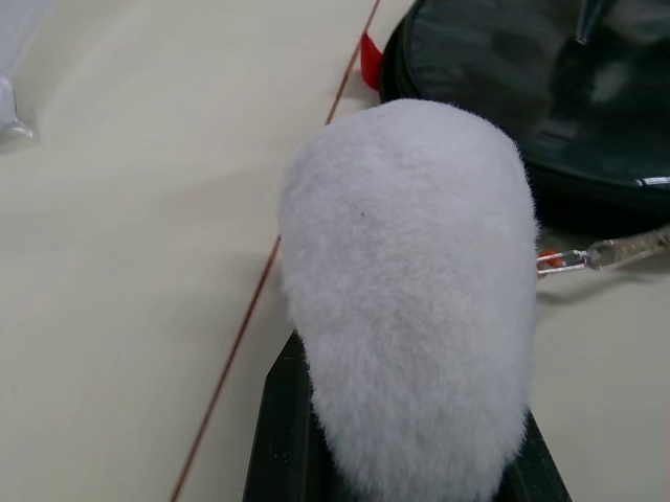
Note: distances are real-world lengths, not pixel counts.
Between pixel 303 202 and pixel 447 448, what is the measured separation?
43mm

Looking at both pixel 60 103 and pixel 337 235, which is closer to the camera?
pixel 337 235

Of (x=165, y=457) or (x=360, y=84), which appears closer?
(x=165, y=457)

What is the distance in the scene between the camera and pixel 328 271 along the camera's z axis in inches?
2.45

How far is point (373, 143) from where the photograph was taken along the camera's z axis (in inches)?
2.69

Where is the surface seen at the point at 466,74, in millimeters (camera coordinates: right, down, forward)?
(54, -73, 169)

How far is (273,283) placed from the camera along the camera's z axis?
6.07 inches

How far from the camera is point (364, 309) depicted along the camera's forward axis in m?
0.058

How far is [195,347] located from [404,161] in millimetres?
112

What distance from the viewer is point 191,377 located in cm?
14.0

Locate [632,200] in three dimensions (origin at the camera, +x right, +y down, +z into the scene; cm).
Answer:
(9.4, -1.7, 12.9)

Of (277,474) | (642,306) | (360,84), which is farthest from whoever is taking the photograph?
(360,84)

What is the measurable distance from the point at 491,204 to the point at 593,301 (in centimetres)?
8.8

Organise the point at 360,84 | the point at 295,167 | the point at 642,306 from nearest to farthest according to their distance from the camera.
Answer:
1. the point at 295,167
2. the point at 642,306
3. the point at 360,84

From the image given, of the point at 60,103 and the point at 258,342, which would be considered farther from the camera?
the point at 60,103

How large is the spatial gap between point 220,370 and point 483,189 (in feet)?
0.359

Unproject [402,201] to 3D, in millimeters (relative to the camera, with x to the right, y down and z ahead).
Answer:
(10, -8, 61)

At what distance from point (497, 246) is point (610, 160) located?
10.3 centimetres

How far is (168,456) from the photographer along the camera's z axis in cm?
12.6

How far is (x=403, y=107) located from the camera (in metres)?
0.074

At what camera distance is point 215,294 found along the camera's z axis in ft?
0.511

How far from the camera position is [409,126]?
0.069 meters
